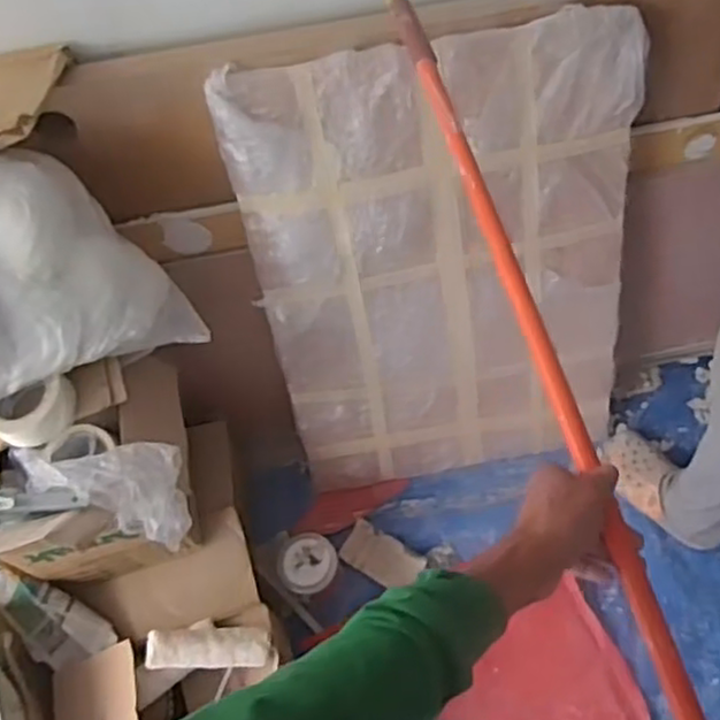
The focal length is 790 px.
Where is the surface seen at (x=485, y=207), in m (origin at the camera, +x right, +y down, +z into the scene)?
(0.117, -0.141, 0.724)

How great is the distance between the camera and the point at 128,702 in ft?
3.901

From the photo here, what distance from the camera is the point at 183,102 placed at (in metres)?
1.165

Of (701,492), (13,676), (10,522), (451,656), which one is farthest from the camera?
(701,492)

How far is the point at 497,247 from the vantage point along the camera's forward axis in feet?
2.319

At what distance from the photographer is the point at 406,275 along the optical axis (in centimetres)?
128.0

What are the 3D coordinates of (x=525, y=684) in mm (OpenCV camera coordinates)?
(294, 578, 1408)

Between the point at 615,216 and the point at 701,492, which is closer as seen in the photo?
the point at 615,216

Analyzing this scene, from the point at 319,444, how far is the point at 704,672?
2.659 ft

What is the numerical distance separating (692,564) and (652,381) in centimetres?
38.5

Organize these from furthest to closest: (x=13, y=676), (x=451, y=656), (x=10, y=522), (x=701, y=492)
(x=701, y=492)
(x=13, y=676)
(x=10, y=522)
(x=451, y=656)

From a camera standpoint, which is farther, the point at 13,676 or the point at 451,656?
the point at 13,676

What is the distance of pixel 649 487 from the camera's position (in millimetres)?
1498

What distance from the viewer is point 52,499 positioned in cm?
107.9

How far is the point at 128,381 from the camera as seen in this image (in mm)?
1151

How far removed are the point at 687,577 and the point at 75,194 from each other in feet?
4.065

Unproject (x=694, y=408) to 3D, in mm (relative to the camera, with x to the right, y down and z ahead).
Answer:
(694, 102, 1611)

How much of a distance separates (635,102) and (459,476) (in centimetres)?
80.3

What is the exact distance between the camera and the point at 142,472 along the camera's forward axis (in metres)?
1.054

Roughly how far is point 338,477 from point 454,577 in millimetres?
1074

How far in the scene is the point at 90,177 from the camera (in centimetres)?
115.9

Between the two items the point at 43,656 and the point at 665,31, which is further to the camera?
the point at 43,656

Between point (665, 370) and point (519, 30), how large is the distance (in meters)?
0.904
